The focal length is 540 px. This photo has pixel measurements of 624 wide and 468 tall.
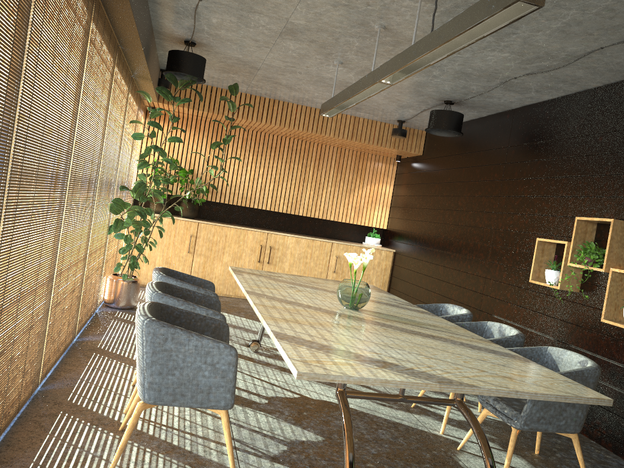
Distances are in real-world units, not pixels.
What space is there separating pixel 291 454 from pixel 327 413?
941mm

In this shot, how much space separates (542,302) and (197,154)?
648 cm

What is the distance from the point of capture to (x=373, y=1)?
14.6 feet

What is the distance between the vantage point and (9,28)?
244cm

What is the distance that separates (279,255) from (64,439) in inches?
255

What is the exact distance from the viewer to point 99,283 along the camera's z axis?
6.83 m

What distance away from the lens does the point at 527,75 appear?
18.8 ft

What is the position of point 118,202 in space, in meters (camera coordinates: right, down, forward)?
(-2.33, -0.39, 6.52)

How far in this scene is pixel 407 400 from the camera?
350cm

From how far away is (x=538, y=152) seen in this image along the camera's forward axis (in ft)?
21.3

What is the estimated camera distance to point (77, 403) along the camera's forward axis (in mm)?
4049

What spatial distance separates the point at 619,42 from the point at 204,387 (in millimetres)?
4245

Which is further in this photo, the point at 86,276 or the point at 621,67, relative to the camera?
the point at 86,276

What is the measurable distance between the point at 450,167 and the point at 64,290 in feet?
20.0

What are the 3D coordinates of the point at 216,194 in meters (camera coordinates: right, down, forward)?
(-1.79, -0.74, 10.06)

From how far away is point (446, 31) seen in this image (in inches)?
134

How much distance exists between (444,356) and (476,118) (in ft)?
18.2

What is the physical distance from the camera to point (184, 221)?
9365 mm

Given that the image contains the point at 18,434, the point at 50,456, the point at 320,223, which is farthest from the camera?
the point at 320,223

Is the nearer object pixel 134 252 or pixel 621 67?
pixel 621 67

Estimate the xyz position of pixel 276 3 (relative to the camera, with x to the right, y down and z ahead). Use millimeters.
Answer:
(-320, -2065, 4850)

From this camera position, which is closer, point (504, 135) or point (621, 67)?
point (621, 67)

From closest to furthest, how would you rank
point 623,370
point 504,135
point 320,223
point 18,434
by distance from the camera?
point 18,434, point 623,370, point 504,135, point 320,223
